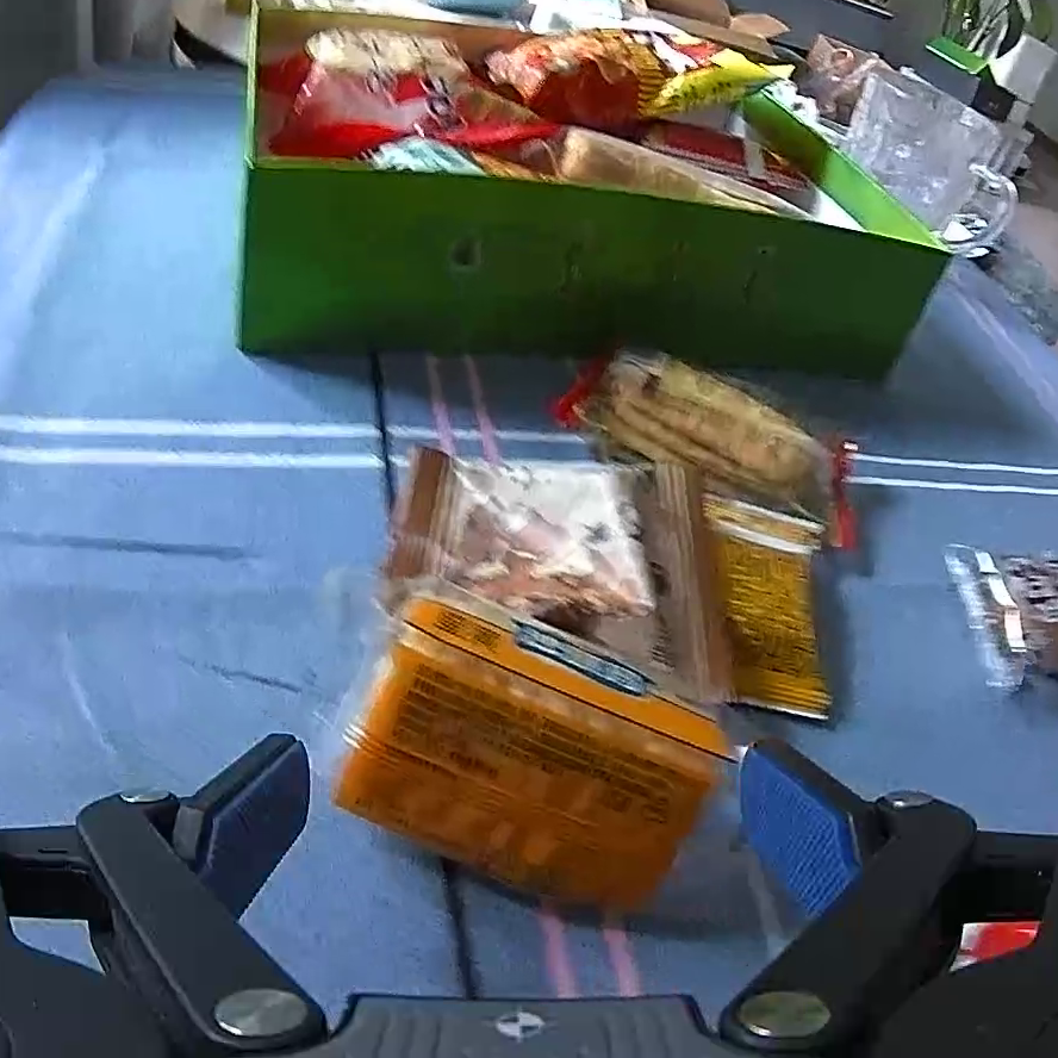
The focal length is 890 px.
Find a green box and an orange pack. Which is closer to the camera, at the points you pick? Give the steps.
Green box: pixel (350, 254), depth ≈ 27.0 cm
Orange pack: pixel (503, 744), depth ≈ 16.3 cm
Depths: 16.3 < 27.0
Closer: orange pack
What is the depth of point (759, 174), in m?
0.40
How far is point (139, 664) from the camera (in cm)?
19.6
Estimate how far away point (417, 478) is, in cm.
25.0
